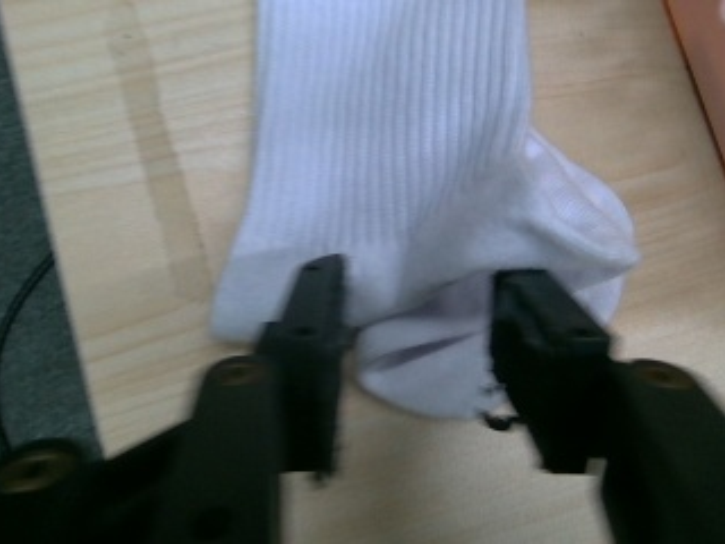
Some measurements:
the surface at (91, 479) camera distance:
5.9 centimeters
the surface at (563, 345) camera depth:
7.3 centimeters
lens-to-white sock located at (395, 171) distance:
13.1 centimeters
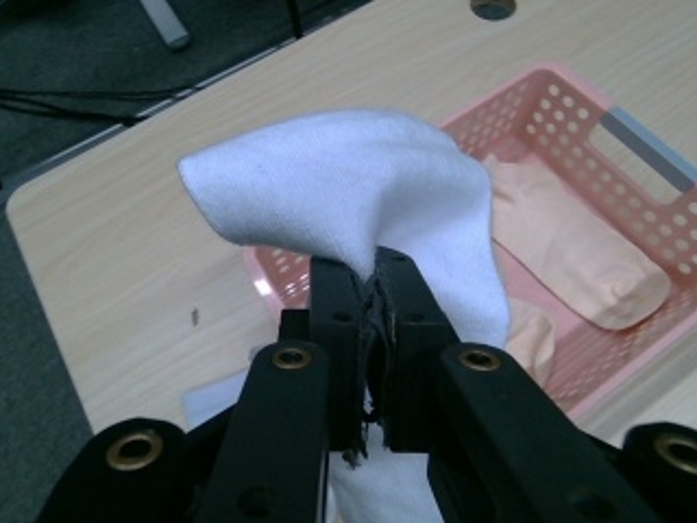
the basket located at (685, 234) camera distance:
36.5 centimeters
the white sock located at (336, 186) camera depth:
11.0 centimeters
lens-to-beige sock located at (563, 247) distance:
40.6 centimeters
